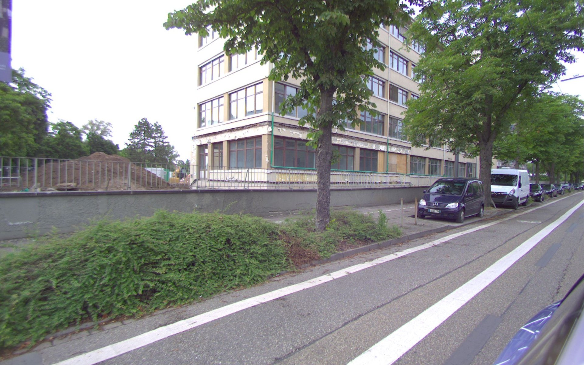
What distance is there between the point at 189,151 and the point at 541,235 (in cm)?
3001

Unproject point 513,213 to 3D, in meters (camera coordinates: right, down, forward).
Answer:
(11.43, 1.69, 15.33)

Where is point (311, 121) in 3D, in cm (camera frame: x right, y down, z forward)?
(60, -143, 778)

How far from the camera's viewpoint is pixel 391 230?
8382mm

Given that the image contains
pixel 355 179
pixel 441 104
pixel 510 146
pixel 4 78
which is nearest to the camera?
pixel 4 78

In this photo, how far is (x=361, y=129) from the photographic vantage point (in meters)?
31.7

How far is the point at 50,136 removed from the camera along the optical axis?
6793cm

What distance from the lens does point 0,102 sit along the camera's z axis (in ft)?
77.1

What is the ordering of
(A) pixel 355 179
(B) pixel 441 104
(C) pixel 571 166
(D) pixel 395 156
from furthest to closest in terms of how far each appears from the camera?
(C) pixel 571 166
(D) pixel 395 156
(A) pixel 355 179
(B) pixel 441 104

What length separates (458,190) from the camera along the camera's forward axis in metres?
13.5

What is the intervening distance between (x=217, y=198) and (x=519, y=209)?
18.2m

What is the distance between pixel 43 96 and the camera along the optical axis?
86.6ft

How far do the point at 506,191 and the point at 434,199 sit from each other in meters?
9.19

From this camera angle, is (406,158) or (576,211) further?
(406,158)

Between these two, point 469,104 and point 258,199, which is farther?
point 469,104

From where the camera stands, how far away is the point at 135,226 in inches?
173

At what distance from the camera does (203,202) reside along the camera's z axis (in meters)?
9.45

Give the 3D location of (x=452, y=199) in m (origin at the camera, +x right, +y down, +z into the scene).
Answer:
(6.53, 0.78, 11.97)

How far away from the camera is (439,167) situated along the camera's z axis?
47.3 metres

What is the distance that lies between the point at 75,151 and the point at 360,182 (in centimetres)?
6759

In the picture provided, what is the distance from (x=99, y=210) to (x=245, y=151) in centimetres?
1811

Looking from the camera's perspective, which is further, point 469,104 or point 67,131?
point 67,131

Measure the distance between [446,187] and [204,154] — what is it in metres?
23.2
